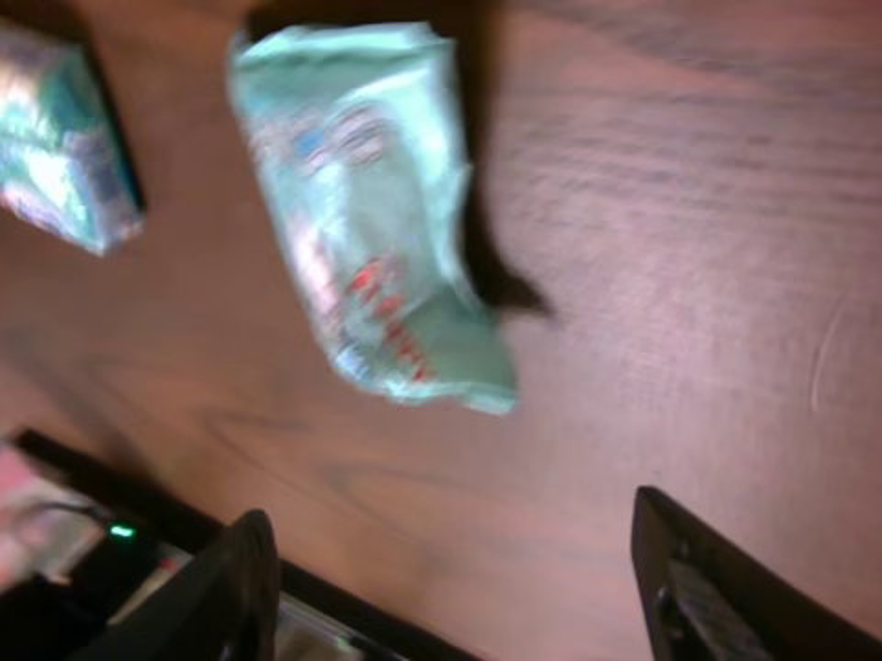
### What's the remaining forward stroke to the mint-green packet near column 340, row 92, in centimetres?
About 7.0 centimetres, forward only.

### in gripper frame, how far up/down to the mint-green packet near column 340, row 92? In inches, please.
You'd move 2.5 inches up.

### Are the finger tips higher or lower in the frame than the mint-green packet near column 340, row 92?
In the frame, the finger tips appear lower than the mint-green packet near column 340, row 92.

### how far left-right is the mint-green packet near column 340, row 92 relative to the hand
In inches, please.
That's 0.8 inches left.

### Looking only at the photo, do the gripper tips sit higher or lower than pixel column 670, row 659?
The gripper tips are higher in the photo.

